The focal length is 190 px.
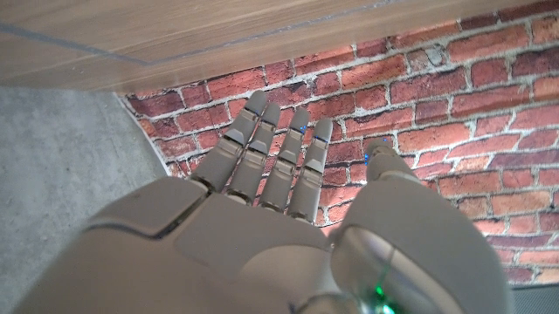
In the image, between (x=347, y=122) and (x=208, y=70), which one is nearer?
(x=208, y=70)

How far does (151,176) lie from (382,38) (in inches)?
31.39

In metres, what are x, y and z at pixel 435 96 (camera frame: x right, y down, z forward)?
(0.428, -0.175, 0.545)

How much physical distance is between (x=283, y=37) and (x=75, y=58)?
0.32 metres

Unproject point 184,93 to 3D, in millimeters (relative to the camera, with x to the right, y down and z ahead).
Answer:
(-328, -217, 648)

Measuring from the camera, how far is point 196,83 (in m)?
0.64

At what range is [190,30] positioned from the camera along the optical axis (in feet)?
0.88

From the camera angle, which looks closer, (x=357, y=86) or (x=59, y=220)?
(x=59, y=220)

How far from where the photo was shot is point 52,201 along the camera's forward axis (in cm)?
37.4

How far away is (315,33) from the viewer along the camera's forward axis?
1.286 feet

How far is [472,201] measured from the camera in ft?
2.08

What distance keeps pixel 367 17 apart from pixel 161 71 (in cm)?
43.6

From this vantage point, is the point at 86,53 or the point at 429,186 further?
the point at 429,186

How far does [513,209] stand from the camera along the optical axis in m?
0.62

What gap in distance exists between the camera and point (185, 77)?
527 millimetres

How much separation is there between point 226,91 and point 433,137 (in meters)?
0.64

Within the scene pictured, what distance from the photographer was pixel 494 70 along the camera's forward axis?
1.696 feet
